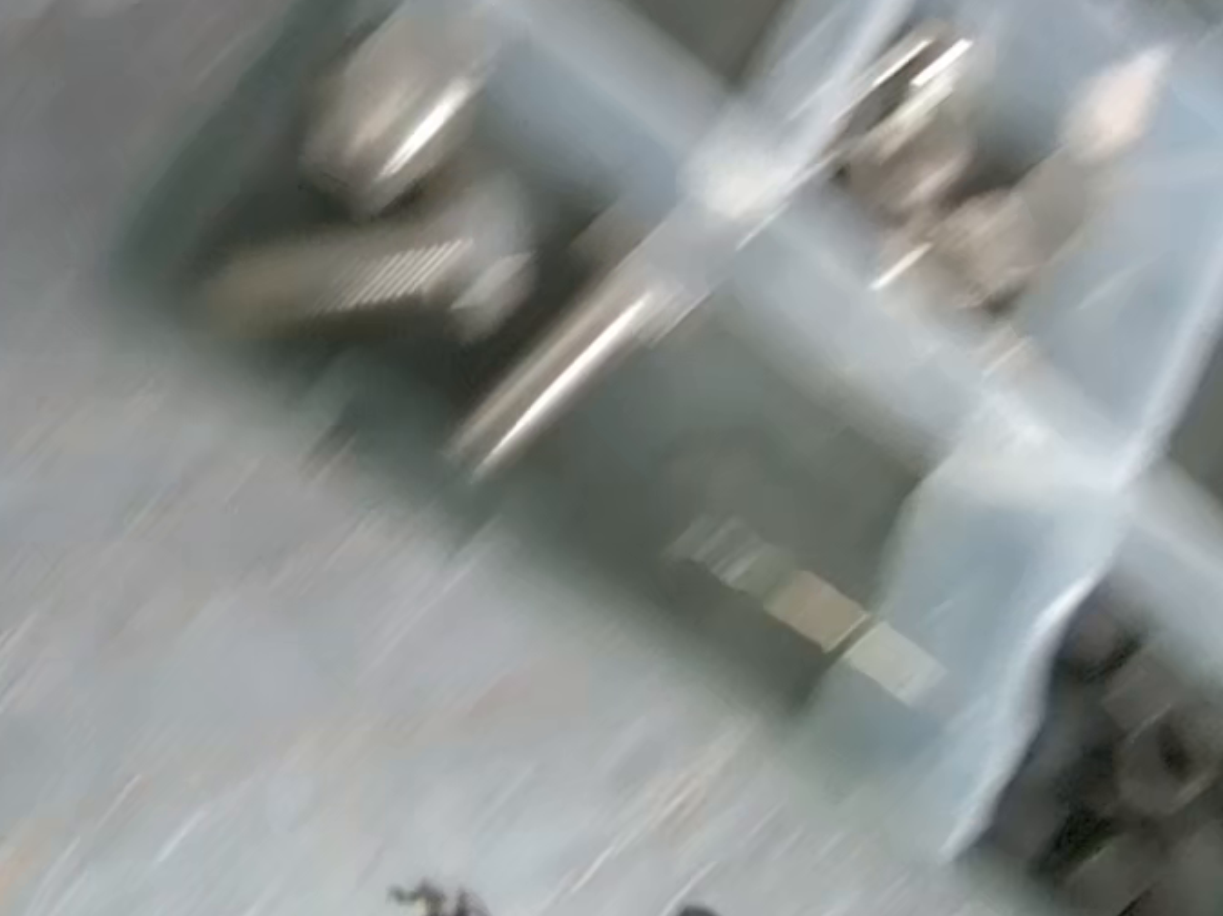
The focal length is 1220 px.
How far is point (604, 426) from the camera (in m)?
0.226
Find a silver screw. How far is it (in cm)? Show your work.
Location: (440, 260)
Opposite edges: (238, 332), (532, 242)
Apparent size = √((532 − 238)² + (332 − 242)²) = 307 px
True size ≈ 5.2 cm
Distance from the camera = focal length × true size / apparent size = 1220 × 5.2 / 307 = 20.7 cm
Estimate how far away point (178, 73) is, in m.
0.210
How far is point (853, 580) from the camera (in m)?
0.240
